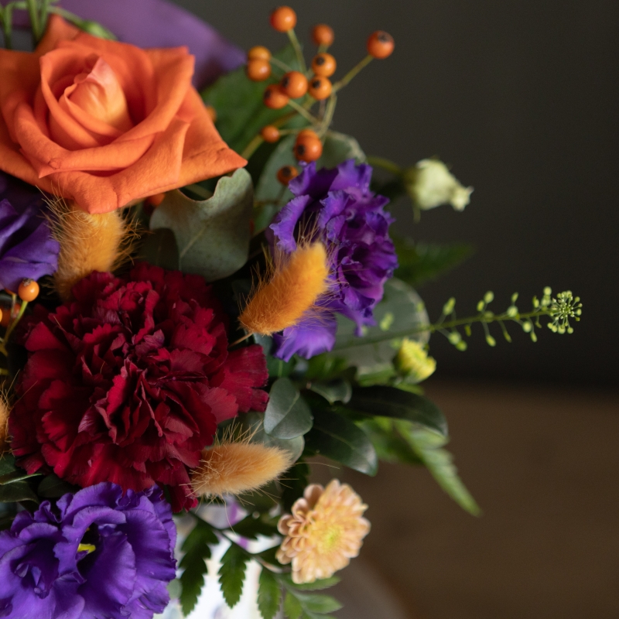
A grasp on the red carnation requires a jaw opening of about 3 inches.
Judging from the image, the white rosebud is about 1 inch long.
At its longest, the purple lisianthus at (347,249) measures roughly 2 inches.
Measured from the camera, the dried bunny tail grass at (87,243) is 12 inches away.
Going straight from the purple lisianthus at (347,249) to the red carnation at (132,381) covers 3 inches.
